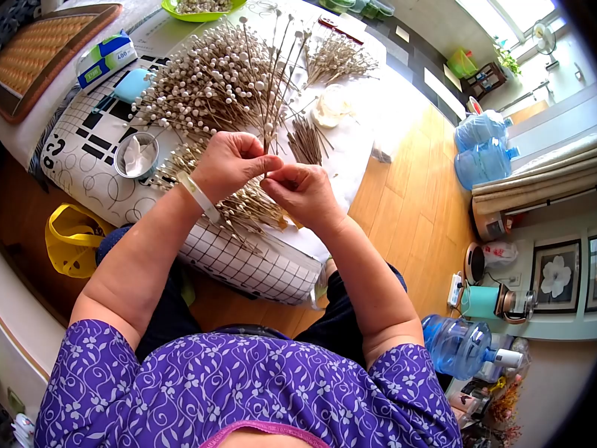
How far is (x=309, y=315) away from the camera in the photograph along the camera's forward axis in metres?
0.797

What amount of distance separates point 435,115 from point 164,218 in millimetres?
1689

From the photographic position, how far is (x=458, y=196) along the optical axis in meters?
1.212

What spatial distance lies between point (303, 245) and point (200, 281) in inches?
17.83

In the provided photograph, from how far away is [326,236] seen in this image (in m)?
0.291

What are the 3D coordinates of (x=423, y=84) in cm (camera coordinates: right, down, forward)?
(98.3, -104.1, 131.2)

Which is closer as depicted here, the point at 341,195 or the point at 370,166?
the point at 341,195

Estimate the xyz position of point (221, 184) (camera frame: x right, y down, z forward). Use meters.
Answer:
(-0.084, -0.044, 0.239)

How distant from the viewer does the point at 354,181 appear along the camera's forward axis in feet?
1.494

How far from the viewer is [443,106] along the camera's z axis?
4.552 ft

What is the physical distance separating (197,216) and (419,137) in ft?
4.338

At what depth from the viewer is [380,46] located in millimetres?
603

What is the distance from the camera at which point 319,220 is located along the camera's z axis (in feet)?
0.921

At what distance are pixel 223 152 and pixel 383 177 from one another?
2.932ft

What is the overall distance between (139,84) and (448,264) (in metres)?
1.498

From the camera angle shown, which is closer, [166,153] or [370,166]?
[166,153]

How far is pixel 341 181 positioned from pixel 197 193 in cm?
29.3

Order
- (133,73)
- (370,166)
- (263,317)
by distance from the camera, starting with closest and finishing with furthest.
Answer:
1. (133,73)
2. (263,317)
3. (370,166)

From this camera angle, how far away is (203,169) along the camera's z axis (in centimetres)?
23.2

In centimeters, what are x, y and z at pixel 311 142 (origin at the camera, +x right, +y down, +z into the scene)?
(2.7, -15.8, 42.7)

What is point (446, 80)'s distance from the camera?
156.0 centimetres

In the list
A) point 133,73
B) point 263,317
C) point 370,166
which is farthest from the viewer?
point 370,166
